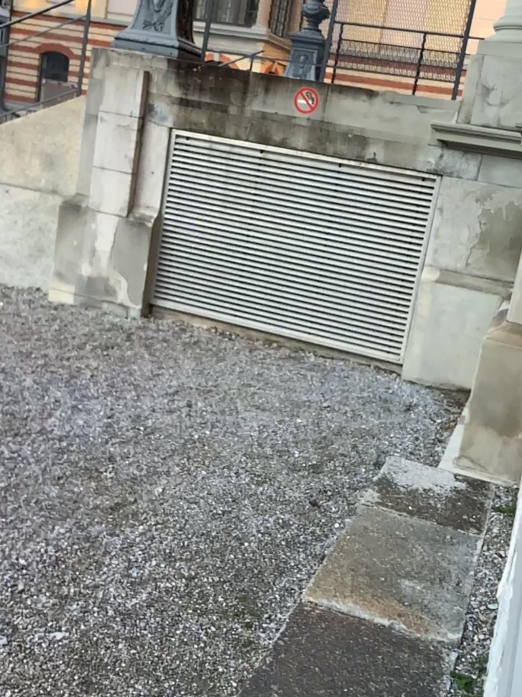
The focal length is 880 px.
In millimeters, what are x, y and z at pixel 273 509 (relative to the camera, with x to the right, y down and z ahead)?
(59, 751, 4216)

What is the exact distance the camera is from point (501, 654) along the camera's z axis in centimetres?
186

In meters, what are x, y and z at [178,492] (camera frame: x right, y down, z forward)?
(-0.39, 0.68, 4.22)

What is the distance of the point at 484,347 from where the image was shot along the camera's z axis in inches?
195

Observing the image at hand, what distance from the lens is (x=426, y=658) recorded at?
311cm

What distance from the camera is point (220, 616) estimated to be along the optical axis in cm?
321

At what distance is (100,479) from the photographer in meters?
4.21

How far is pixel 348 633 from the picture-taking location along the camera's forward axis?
3.19 metres

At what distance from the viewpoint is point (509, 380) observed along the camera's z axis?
491 centimetres

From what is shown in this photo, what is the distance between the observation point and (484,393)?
16.3 ft

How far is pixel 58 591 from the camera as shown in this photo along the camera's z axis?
3.18 metres
